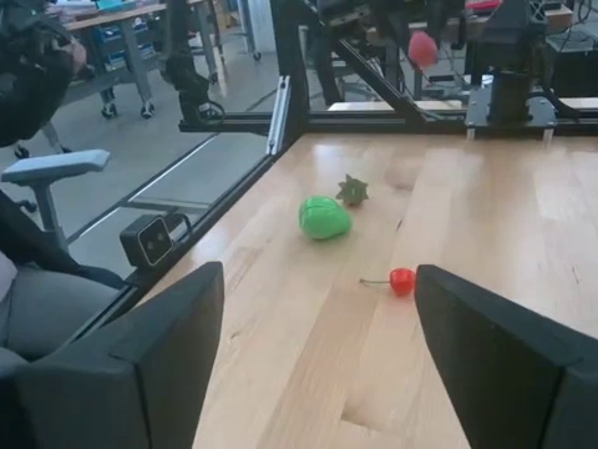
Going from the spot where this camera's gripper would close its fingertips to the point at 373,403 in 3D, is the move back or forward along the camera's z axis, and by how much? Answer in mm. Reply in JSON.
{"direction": "forward", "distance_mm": 178}

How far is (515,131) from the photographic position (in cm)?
64.3

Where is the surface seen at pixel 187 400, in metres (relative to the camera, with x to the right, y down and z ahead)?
(-0.021, 0.033, 0.075)

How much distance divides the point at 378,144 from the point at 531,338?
0.658m

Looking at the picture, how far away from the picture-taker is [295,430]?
0.908 ft

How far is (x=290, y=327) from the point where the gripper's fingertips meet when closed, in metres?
0.261

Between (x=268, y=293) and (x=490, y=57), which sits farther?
(x=490, y=57)

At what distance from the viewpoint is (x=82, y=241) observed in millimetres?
2236

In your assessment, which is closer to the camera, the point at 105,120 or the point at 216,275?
the point at 216,275

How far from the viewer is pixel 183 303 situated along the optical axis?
7.6 centimetres

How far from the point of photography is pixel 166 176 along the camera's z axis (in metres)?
2.901

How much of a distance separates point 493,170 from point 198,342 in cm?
57.2

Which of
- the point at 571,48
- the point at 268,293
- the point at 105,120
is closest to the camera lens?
the point at 268,293

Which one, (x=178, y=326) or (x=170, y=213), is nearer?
(x=178, y=326)

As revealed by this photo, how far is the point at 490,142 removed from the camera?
2.115 feet

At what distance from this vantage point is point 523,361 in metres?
0.068

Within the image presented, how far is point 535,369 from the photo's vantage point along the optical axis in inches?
2.60

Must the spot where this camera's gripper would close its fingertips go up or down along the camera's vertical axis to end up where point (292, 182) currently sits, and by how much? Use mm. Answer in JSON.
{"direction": "up", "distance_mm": 81}

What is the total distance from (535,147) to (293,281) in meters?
0.443

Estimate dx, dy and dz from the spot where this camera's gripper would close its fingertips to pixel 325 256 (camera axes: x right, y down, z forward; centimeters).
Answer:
(2.3, 1.7, 33.3)

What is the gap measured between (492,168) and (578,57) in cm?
210.7

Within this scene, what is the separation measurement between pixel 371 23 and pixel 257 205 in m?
0.268

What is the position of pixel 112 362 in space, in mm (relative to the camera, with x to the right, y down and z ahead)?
(-26, 19, 55)

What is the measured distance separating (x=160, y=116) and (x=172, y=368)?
4608 mm

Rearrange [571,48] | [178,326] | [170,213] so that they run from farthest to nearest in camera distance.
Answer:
[571,48]
[170,213]
[178,326]

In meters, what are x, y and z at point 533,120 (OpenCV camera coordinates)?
(0.364, -0.161, 0.635)

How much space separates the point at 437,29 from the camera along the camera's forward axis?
379mm
